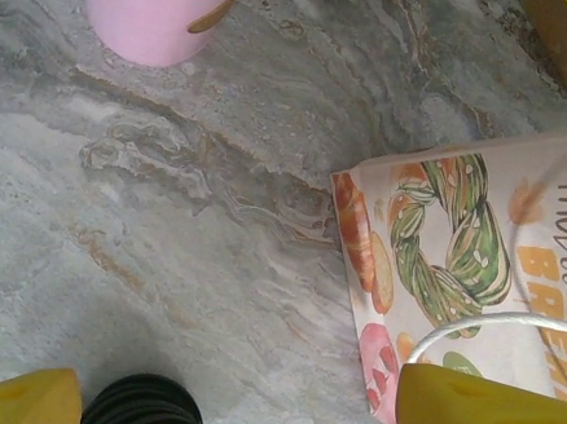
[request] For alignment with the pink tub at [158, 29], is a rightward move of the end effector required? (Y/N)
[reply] N.
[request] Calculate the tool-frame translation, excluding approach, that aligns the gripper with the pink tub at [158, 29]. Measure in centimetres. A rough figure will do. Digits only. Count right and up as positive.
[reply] -5, 3
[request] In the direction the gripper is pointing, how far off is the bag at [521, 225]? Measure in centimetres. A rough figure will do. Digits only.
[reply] 12
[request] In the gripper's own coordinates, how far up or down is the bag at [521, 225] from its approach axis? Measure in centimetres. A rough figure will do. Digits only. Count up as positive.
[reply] -3
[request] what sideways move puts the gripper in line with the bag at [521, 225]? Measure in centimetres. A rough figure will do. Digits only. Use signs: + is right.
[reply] 12
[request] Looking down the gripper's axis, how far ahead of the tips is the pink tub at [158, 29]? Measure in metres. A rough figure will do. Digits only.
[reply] 0.26
